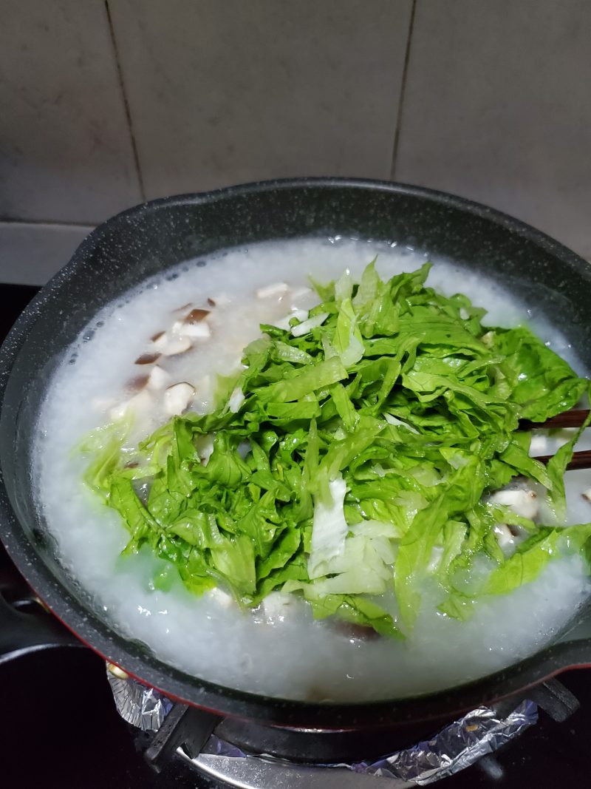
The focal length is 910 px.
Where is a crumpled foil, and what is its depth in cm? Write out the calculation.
Pixel: (397, 764)
Edges: (117, 708), (533, 723)
Span in pixels = √((533 - 117)² + (723 - 708)²) = 416 px
True span ≈ 20.1 cm
Distance = focal length × true span / span in pixels = 910 × 20.1 / 416 = 44.0 cm
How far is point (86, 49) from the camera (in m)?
0.555
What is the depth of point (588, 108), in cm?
55.7
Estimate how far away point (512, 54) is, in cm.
52.9
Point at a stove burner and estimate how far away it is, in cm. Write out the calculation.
Pixel: (329, 749)
Edges: (139, 742), (578, 705)
Span in pixels = √((578 - 139)² + (742 - 705)²) = 441 px
True span ≈ 20.9 cm
Distance = focal length × true span / span in pixels = 910 × 20.9 / 441 = 43.1 cm
